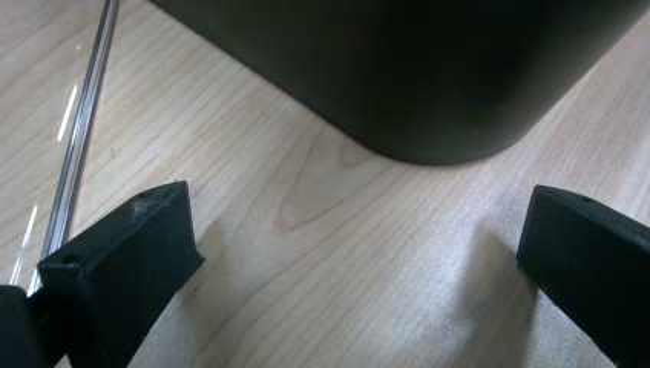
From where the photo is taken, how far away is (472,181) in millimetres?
105

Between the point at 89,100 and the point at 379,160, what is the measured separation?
10.5 centimetres

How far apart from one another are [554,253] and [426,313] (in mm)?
34

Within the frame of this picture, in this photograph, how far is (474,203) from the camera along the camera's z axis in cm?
10.2

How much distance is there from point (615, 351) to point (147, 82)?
5.91 inches

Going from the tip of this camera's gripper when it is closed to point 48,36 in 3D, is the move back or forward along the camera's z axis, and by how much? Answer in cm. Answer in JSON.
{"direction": "forward", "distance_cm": 1.8}

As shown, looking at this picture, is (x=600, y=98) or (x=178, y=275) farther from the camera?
(x=600, y=98)

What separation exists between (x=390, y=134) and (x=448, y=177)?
2.6 cm

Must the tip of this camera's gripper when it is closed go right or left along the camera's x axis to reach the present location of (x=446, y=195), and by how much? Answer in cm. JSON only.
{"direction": "right", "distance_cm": 2.8}

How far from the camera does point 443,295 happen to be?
9.1 centimetres

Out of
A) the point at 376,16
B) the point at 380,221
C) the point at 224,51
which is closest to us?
the point at 376,16

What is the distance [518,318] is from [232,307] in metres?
0.077

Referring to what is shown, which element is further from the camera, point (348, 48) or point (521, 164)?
point (521, 164)

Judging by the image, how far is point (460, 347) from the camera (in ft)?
0.281

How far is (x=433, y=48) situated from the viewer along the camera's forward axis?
0.221 ft

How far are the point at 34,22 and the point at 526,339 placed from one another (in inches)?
8.15

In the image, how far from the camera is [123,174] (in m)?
0.106

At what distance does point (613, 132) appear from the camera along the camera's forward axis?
4.46 inches

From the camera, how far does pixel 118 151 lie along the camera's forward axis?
10.9cm

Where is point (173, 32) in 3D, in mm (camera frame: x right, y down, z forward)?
(-60, -61, 132)

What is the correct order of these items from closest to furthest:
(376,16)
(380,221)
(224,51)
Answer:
1. (376,16)
2. (380,221)
3. (224,51)

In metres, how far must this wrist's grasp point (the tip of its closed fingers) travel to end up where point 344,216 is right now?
0.014

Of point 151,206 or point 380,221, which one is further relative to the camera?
point 380,221

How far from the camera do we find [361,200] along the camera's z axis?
103mm

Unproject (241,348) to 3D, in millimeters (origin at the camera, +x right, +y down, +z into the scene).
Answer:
(-22, 42, 85)

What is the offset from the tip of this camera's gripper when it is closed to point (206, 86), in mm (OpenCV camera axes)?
(-53, -43, 7)

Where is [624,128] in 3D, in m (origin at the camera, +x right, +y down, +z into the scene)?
(0.103, -0.019, 0.114)
